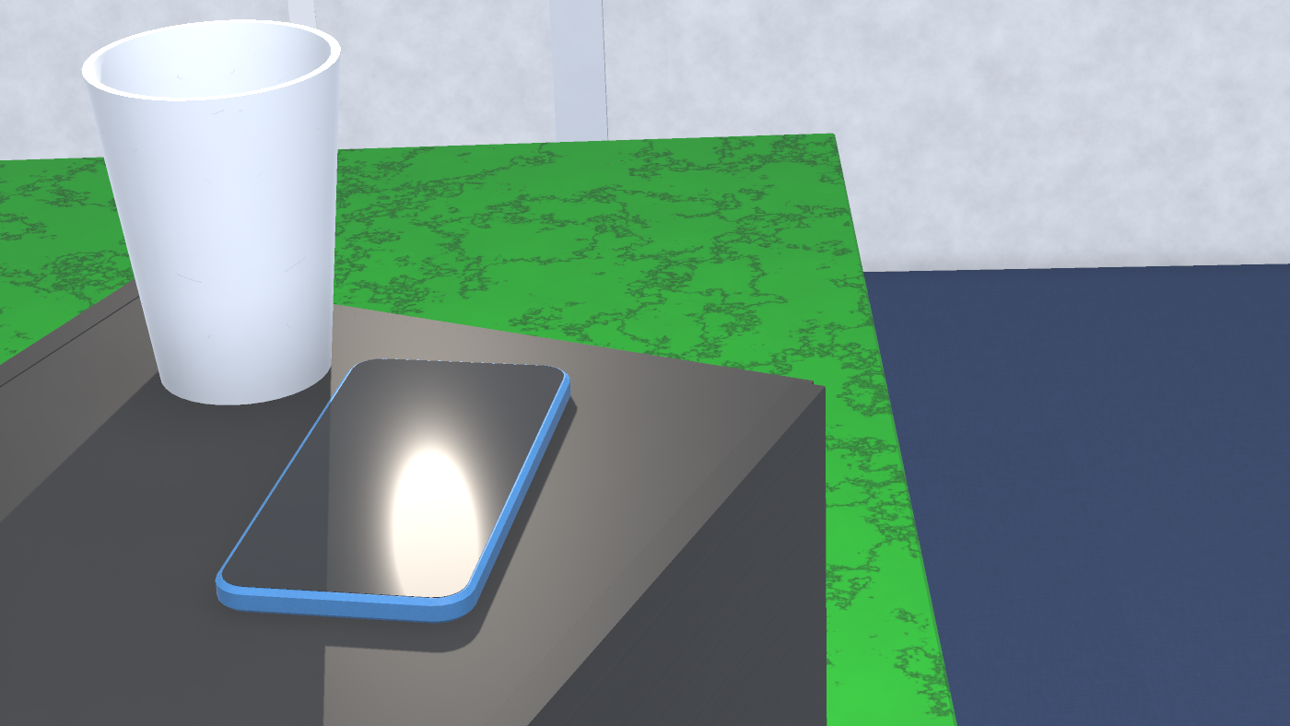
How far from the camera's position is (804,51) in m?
4.010

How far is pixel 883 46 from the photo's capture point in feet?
13.134

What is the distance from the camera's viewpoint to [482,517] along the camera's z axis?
29.84 inches

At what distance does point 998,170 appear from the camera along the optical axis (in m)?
4.086

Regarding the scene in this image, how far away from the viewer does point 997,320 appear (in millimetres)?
3975

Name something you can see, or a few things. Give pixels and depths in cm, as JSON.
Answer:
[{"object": "phone", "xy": [399, 493], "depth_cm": 77.4}]

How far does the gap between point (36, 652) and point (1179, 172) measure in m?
3.542

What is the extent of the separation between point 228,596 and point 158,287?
0.150 meters

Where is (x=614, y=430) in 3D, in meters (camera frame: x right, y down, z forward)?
(-0.010, 0.022, 0.826)

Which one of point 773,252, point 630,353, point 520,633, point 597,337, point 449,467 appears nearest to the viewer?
point 520,633

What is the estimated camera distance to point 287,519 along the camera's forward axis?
0.761 meters

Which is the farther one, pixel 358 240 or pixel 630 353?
pixel 358 240

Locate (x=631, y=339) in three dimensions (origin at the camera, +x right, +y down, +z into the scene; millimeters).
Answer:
(-9, -16, 1680)

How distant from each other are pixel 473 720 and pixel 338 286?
3.701 ft

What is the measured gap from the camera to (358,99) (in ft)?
13.344

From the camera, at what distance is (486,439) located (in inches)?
31.70

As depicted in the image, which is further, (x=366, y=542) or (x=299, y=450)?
(x=299, y=450)

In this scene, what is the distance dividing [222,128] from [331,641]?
0.597 feet
